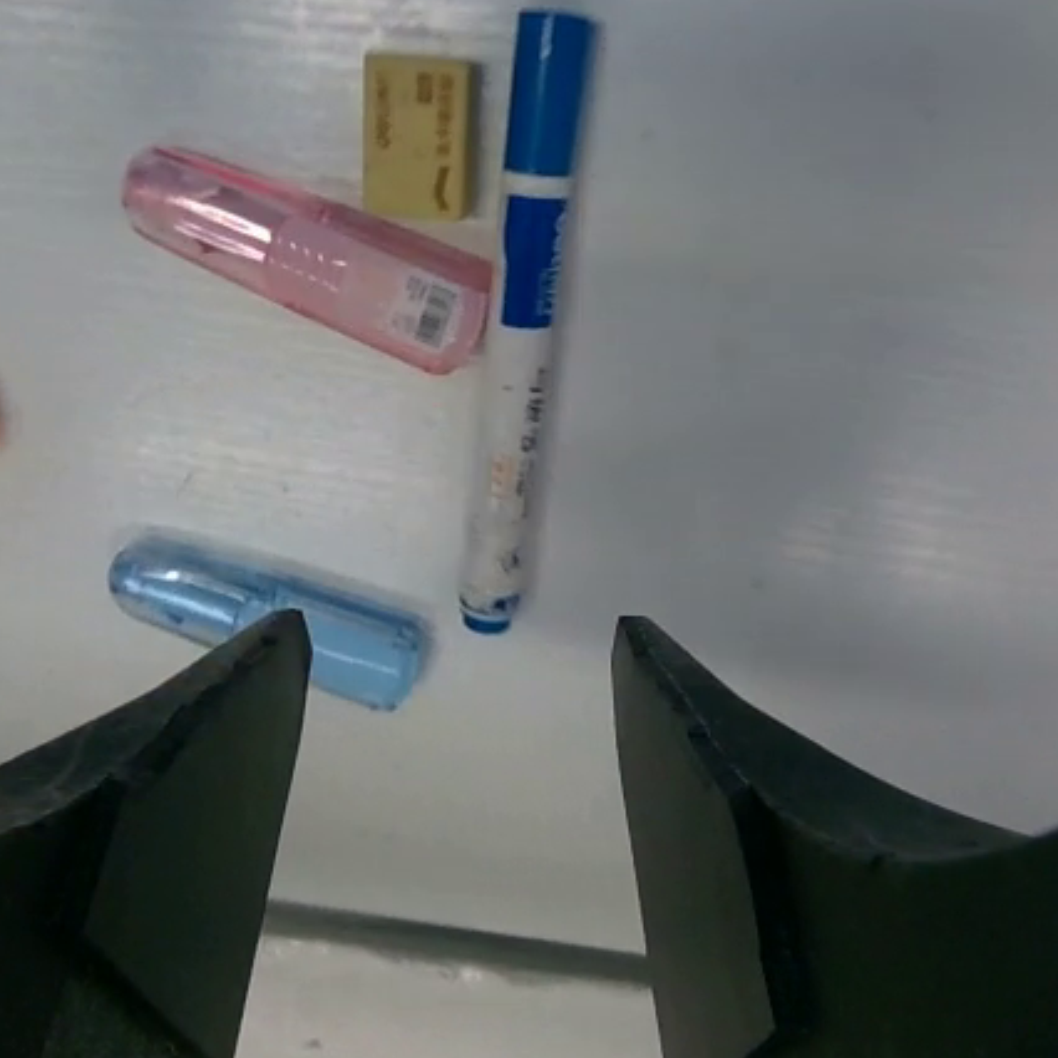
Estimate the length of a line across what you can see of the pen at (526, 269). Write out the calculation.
Actual size: about 14.1 cm
Edge pixels: (481, 632), (558, 14)
Size in the image = sqrt((558 - 481)^2 + (632 - 14)^2) = 623 px
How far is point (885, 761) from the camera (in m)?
0.27
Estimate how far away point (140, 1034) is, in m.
0.08
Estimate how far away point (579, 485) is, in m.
0.24
